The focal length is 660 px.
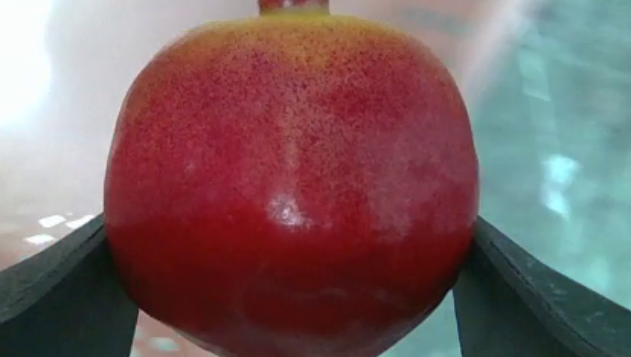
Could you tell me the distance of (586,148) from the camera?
320 mm

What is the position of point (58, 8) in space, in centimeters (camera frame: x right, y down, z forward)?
(-9.5, -6.3, 24.3)

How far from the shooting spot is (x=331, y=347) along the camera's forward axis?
0.113 m

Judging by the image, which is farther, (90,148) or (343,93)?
(90,148)

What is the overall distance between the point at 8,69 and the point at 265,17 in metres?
0.166

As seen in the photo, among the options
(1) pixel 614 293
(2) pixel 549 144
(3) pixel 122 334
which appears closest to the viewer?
(3) pixel 122 334

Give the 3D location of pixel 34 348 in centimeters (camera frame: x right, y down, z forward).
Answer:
(-3.8, 2.3, 9.1)

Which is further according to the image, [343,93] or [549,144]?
[549,144]

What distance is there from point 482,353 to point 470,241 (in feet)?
0.067

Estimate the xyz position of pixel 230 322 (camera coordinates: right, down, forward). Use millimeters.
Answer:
(-14, 24, 110)

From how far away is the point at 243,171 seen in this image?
0.341 feet

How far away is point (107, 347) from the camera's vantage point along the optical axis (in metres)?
0.120

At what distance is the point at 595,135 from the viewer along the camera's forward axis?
0.319 m

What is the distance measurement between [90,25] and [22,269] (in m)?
0.165

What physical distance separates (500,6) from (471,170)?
3.85 inches

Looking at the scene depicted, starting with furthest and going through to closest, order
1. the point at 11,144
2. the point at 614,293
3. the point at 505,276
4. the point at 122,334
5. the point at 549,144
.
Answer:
the point at 614,293 → the point at 549,144 → the point at 11,144 → the point at 122,334 → the point at 505,276

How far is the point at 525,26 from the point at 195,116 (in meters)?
0.225

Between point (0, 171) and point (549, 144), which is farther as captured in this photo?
point (549, 144)

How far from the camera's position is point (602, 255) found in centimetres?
34.2

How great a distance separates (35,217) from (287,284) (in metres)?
0.191

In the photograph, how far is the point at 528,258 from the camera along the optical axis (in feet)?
0.364

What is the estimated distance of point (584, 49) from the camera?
0.997 feet

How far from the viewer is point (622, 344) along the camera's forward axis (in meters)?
0.075
